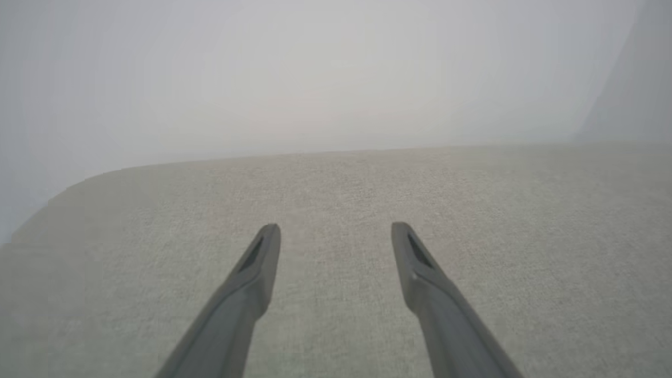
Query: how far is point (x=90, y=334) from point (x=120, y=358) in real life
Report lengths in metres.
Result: 0.034 metres
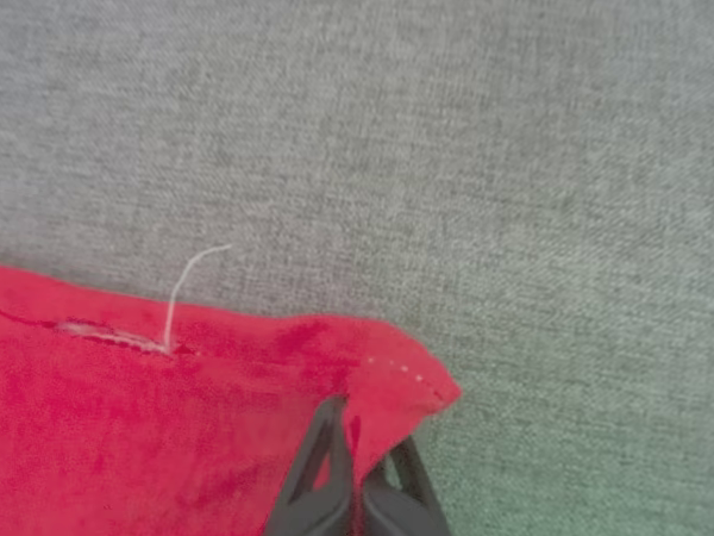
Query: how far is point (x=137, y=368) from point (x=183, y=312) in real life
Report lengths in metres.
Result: 0.014 metres
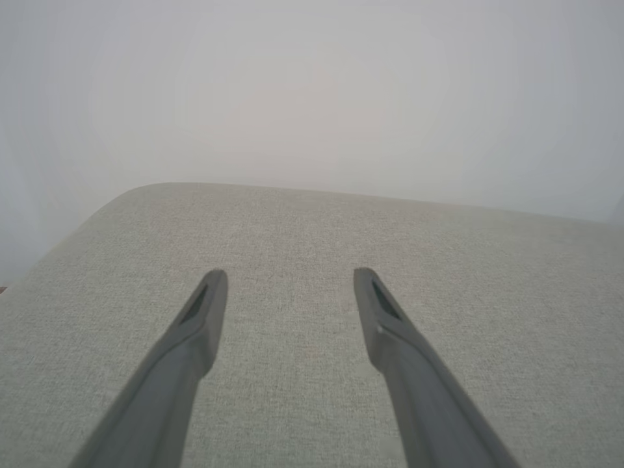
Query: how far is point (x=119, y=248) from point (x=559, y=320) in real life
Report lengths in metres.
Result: 0.431 metres
